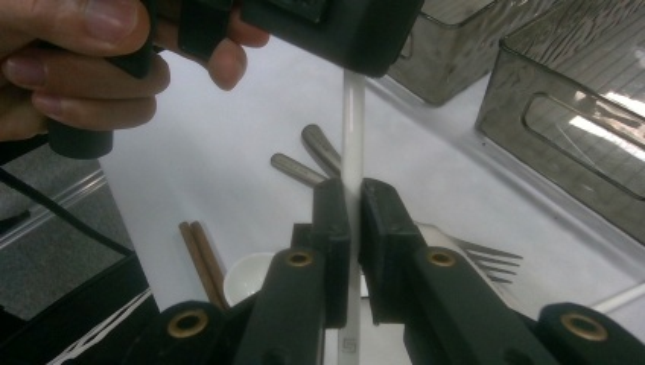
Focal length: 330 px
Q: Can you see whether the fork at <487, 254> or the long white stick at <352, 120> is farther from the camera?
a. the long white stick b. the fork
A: b. the fork
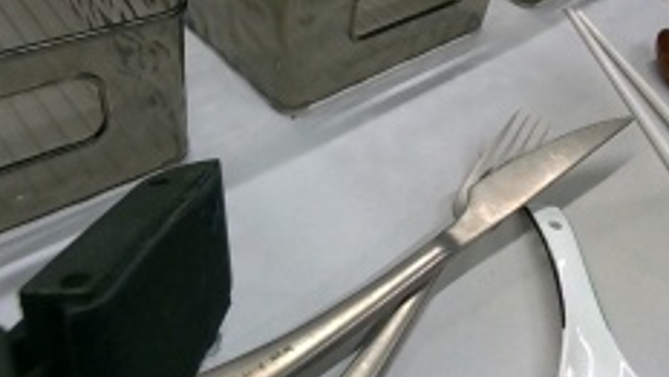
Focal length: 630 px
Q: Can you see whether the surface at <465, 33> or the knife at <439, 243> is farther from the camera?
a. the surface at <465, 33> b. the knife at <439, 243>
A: a. the surface at <465, 33>
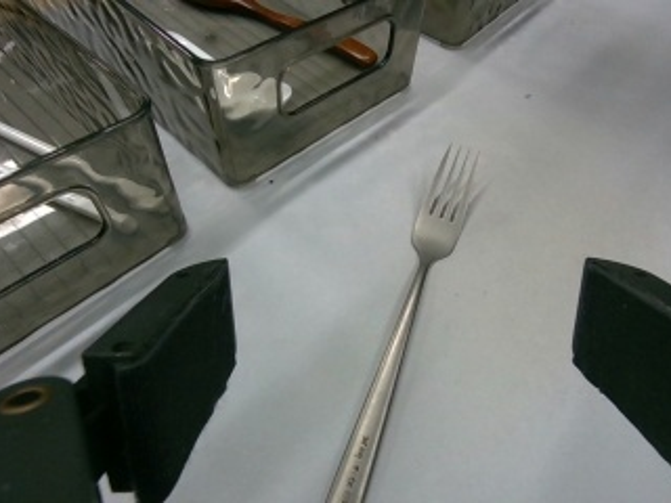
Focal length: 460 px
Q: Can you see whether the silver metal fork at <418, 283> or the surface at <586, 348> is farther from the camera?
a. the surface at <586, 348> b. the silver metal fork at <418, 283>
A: b. the silver metal fork at <418, 283>
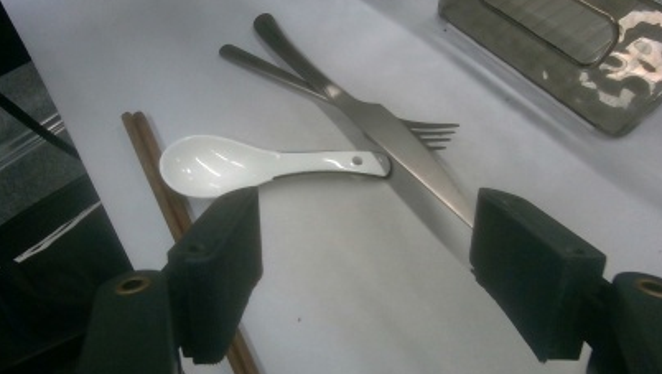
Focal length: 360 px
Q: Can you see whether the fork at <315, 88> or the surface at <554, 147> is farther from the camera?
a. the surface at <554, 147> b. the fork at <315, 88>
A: b. the fork at <315, 88>
